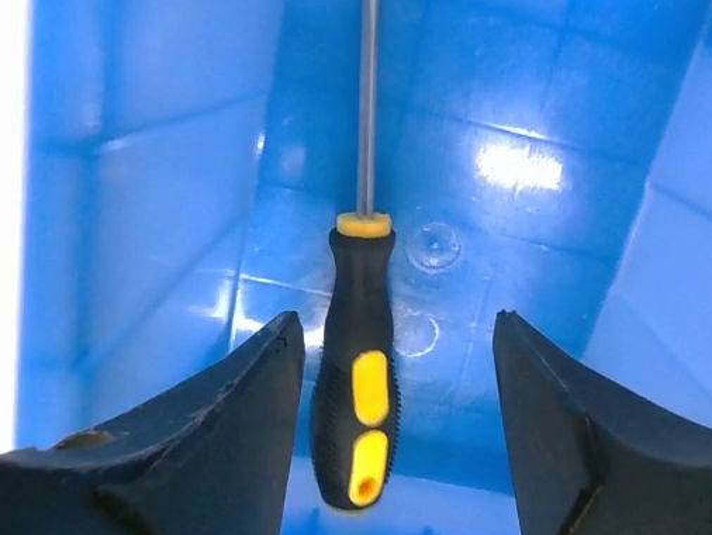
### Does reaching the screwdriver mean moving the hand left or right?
left

